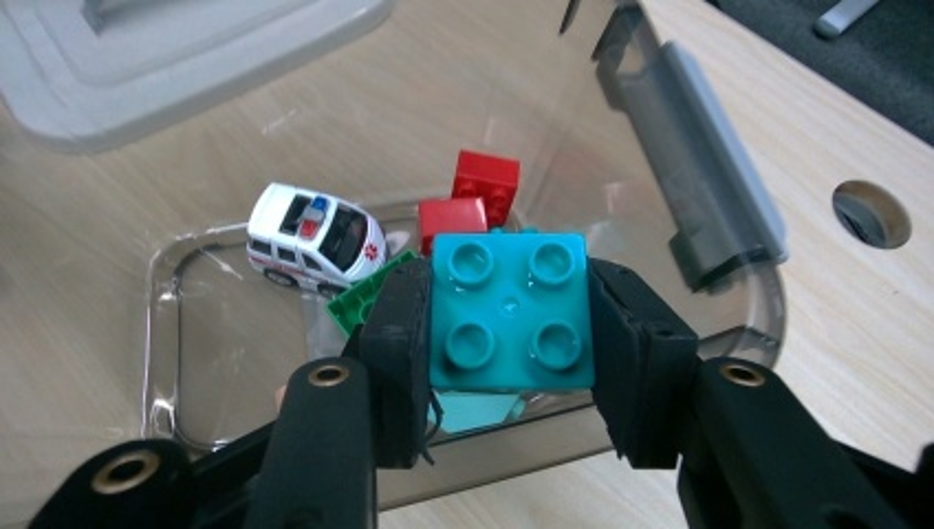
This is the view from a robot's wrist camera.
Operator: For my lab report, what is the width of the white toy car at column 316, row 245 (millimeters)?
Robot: 62mm
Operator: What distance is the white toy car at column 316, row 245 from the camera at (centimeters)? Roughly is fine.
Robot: 21cm
